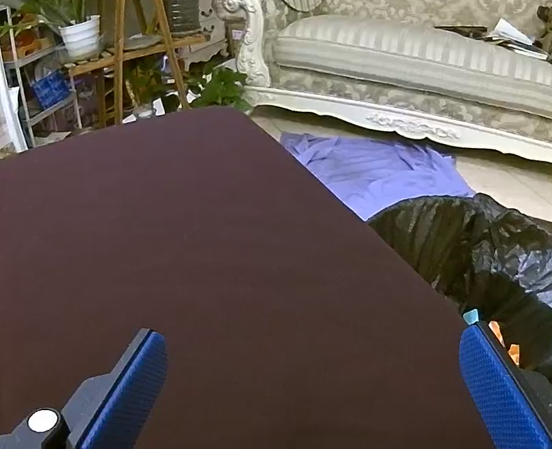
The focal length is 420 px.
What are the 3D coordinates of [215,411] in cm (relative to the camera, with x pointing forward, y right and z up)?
(18.8, -3.1, -9.1)

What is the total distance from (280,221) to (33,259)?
19.2cm

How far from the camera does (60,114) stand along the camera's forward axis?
1.555 meters

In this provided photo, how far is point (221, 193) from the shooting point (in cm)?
34.1

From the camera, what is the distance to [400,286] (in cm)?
25.3

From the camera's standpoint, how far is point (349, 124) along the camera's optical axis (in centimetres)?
185.1

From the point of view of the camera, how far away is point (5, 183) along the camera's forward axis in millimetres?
367

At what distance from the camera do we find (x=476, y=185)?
4.804ft

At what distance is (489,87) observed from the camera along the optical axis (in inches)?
53.74

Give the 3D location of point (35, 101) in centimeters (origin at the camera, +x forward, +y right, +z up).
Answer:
(140.5, -96.2, 47.9)

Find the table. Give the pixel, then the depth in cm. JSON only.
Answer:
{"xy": [103, 276], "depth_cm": 26.4}

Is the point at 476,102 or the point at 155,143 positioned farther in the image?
the point at 476,102

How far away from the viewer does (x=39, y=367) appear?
0.203 meters

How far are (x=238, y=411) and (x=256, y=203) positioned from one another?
0.577 ft

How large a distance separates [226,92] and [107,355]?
1516 mm

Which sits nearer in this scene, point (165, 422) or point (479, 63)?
point (165, 422)

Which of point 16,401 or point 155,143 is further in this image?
point 155,143

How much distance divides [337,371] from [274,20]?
169.8cm
